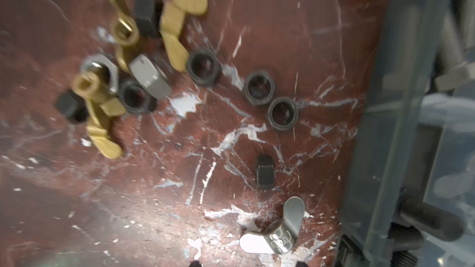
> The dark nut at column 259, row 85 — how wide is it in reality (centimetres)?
2.1 centimetres, roughly.
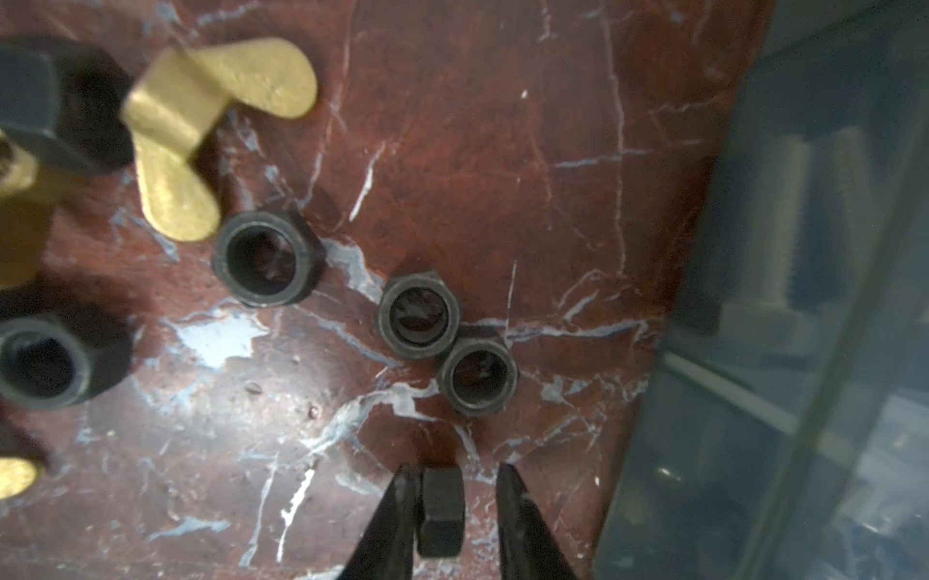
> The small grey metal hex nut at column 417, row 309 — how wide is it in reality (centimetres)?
2.1 centimetres, roughly.
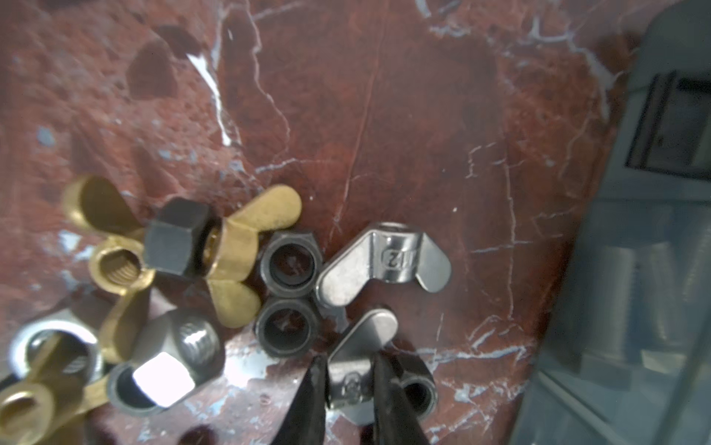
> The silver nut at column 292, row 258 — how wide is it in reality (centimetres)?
2.0 centimetres, roughly.
